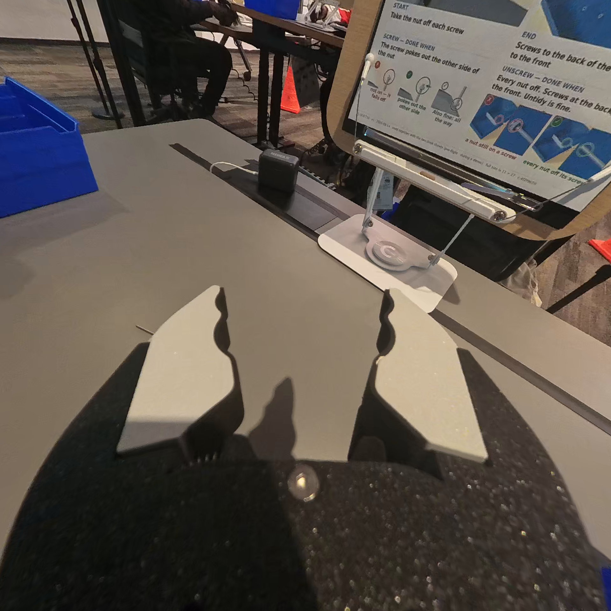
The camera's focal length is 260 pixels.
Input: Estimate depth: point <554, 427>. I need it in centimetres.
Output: 30.9 cm
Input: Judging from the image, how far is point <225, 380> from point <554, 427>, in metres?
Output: 0.418 m
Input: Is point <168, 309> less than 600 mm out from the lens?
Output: yep
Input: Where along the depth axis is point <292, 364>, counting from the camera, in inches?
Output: 11.9 in
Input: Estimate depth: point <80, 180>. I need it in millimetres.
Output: 409 mm
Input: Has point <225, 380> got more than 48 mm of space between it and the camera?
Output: yep
